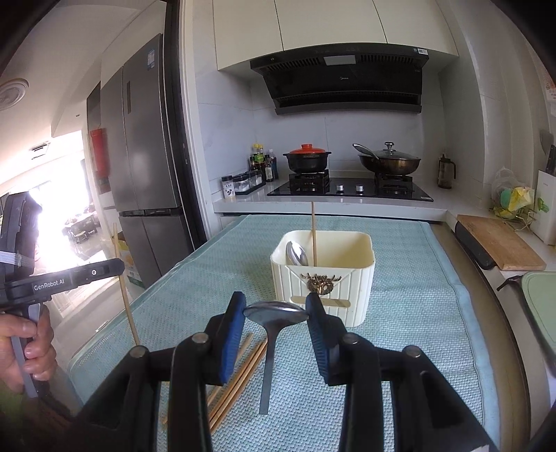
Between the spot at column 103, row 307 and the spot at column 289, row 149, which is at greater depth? The more distant is the spot at column 103, row 307.
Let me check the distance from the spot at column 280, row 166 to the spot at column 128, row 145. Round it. About 103 cm apart.
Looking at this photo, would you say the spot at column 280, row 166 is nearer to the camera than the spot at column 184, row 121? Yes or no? No
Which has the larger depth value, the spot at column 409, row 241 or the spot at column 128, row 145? That would be the spot at column 128, row 145.
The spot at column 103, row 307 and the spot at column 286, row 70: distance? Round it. roughly 297 cm
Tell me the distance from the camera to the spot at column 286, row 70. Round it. The camera is 88 cm from the spot at column 286, row 70.
